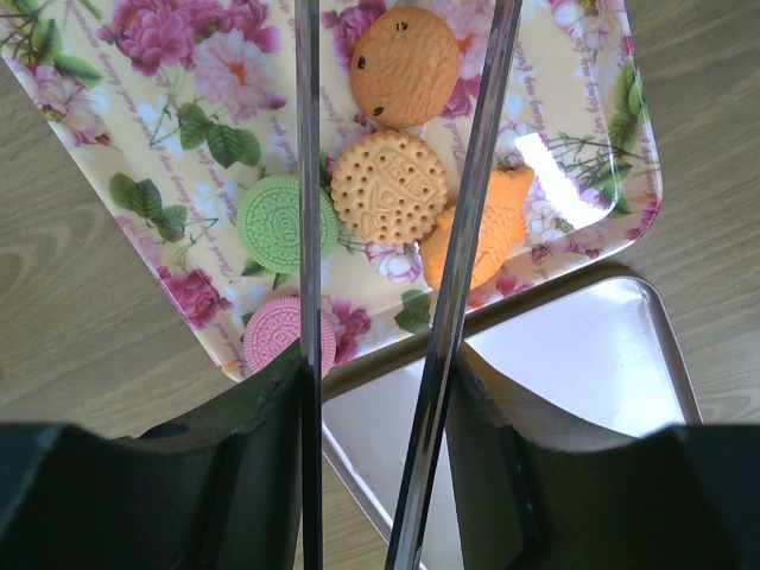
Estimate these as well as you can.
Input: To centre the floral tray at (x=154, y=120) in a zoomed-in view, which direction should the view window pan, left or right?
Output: Left
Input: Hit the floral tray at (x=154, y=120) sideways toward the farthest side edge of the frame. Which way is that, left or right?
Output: Right
